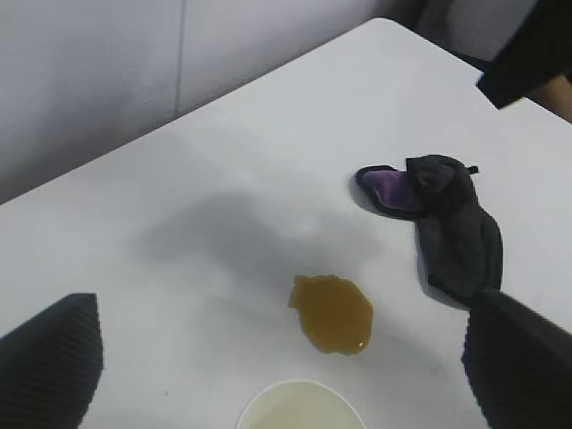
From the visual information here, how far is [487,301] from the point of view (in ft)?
0.358

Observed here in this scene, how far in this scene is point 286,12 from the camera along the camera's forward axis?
0.593 m

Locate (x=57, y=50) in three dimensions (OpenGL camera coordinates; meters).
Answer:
(-0.176, 0.126, -0.393)

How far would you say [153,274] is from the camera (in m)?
0.378

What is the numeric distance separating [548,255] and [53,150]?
473 millimetres

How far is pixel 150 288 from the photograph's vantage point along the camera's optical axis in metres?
0.370

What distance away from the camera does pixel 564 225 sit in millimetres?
532

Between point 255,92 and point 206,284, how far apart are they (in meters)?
0.237

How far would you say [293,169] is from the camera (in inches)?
18.90

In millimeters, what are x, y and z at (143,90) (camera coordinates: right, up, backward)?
(-138, 120, -493)

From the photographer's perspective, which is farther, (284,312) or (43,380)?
(284,312)

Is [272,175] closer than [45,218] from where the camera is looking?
No

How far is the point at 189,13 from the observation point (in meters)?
0.475

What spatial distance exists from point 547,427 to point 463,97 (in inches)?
23.46

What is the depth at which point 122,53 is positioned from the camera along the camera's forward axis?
445 millimetres

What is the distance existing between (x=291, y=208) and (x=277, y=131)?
0.314ft

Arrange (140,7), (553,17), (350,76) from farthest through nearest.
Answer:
(350,76) > (140,7) > (553,17)

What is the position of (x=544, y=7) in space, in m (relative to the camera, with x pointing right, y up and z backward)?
(0.130, 0.104, -0.256)

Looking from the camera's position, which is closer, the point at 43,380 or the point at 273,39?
the point at 43,380

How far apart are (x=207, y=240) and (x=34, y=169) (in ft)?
0.578

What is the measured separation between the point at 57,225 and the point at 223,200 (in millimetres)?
130

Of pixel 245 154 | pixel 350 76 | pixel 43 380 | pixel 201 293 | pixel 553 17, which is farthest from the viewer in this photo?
pixel 350 76

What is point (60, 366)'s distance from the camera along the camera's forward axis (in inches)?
3.95
